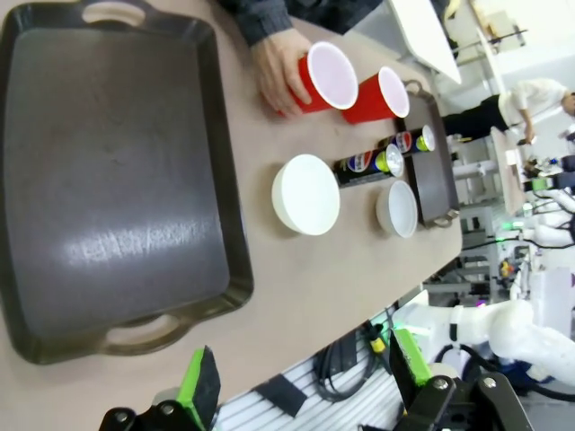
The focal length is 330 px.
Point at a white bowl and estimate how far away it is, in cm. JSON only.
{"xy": [304, 190], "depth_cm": 44.2}
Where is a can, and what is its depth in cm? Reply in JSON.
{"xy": [375, 165], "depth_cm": 48.8}
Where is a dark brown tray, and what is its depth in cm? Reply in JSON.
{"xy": [122, 228], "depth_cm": 31.6}
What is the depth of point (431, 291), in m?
2.457
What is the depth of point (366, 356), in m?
0.801
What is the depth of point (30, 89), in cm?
24.9
